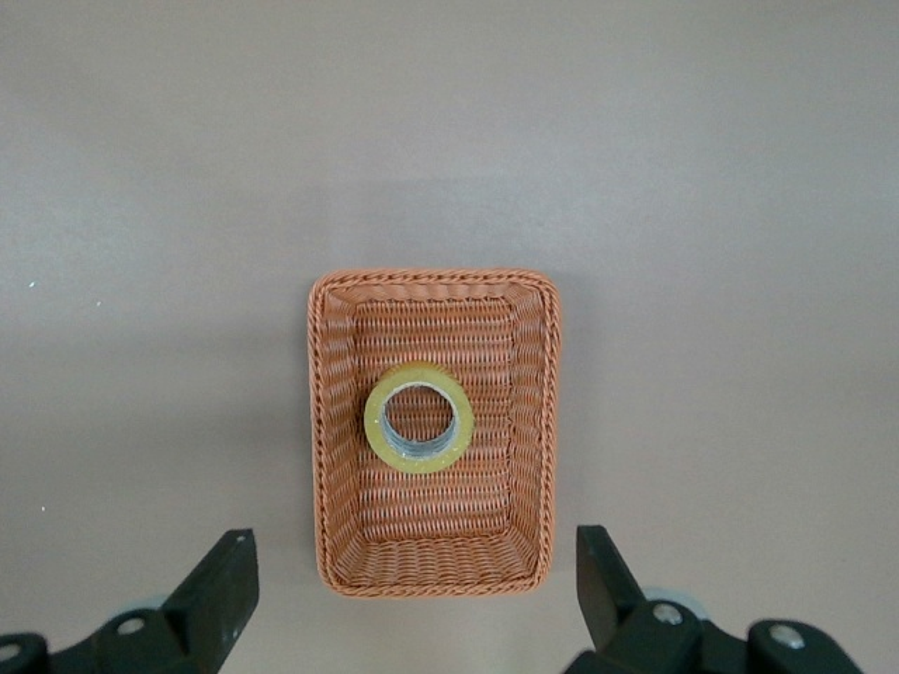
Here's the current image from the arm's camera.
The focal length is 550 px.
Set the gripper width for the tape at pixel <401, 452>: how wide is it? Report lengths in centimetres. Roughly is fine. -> Roughly 11 centimetres.
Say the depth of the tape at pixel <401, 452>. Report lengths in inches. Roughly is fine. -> Roughly 22 inches.
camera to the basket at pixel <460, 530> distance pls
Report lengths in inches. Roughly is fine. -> Roughly 24 inches.
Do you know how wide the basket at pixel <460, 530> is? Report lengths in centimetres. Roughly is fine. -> Roughly 24 centimetres.
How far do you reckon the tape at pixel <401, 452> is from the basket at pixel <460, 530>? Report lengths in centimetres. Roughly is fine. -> Roughly 13 centimetres.
